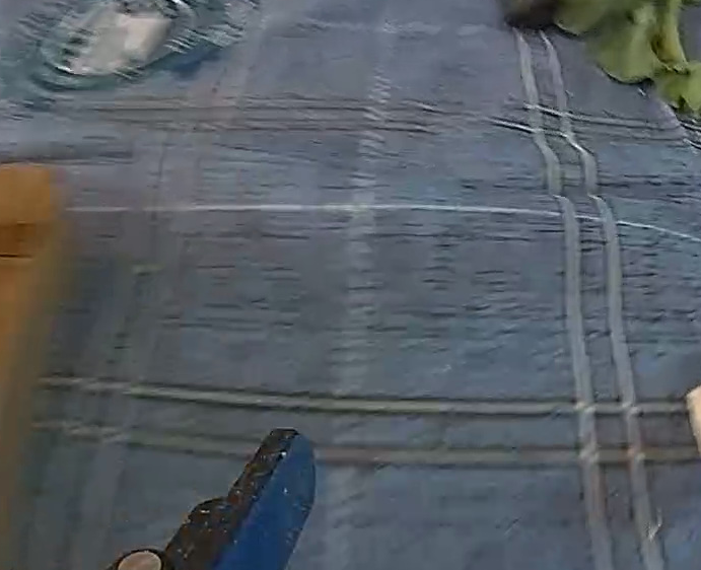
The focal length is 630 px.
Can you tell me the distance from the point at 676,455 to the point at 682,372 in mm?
31

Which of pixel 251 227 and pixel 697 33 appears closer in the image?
pixel 251 227

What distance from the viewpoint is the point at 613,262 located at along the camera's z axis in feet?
0.655

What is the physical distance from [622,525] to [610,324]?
0.070m

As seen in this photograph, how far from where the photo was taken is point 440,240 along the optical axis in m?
0.205

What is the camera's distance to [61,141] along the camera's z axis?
24.0cm

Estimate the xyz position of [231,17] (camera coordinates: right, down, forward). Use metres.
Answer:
(-0.072, -0.144, 0.321)

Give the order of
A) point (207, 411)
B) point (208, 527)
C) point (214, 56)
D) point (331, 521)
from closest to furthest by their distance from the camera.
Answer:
point (208, 527) < point (331, 521) < point (207, 411) < point (214, 56)

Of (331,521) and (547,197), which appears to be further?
(547,197)

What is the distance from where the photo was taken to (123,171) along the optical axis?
8.82 inches

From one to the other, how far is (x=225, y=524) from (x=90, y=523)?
3.75 inches

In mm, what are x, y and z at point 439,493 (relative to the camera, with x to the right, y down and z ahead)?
(23, 57, 164)

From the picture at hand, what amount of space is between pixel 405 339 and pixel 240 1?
0.787 ft

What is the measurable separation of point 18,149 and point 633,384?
0.871 feet

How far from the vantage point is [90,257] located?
219mm

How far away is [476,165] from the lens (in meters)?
0.235

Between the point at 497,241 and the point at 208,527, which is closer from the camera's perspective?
the point at 208,527

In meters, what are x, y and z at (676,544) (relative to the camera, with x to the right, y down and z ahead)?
(0.088, 0.075, 0.148)

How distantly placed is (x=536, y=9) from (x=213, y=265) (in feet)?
0.727

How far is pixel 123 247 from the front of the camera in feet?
0.722

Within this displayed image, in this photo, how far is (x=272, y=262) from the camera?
0.698 feet

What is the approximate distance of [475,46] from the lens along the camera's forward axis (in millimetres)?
300

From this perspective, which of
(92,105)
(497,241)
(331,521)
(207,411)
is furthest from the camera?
(92,105)
